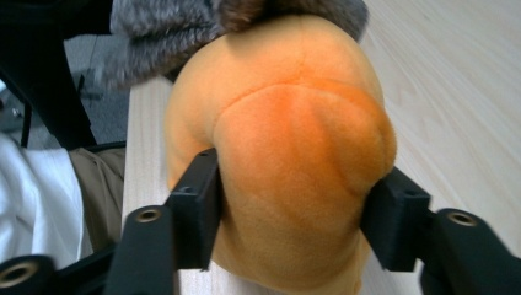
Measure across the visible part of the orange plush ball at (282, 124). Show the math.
True size ≈ 9.1 cm
Edges: (241, 277), (312, 16)
Apparent size = √((312 − 241)² + (277 − 16)²) = 270 px
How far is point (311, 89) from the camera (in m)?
0.071
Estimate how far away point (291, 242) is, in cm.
7.9
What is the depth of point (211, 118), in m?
0.083
